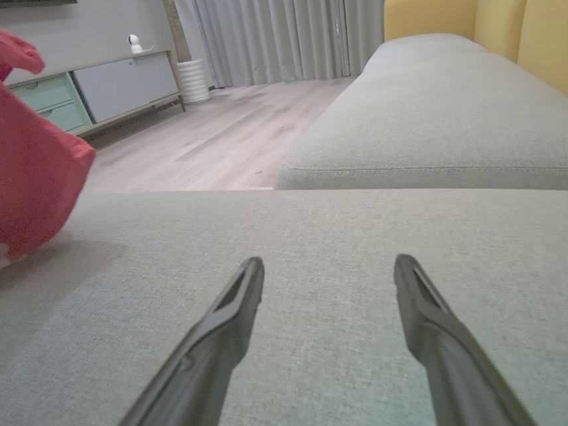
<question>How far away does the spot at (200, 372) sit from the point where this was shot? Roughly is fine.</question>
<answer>The depth is 7 cm.</answer>
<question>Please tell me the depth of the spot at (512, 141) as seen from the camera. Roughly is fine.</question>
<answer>I'd estimate 44 cm.</answer>
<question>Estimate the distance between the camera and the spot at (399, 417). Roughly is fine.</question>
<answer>The depth is 13 cm.</answer>
